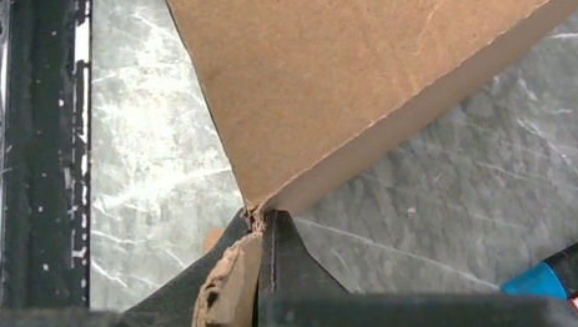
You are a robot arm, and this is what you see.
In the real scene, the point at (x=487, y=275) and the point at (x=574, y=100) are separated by 13.4 centimetres, point to point.
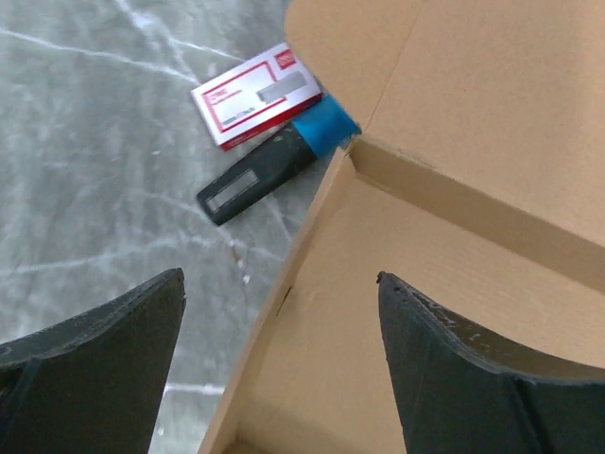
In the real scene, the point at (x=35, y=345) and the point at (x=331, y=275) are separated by 18.5 centimetres, point to point.
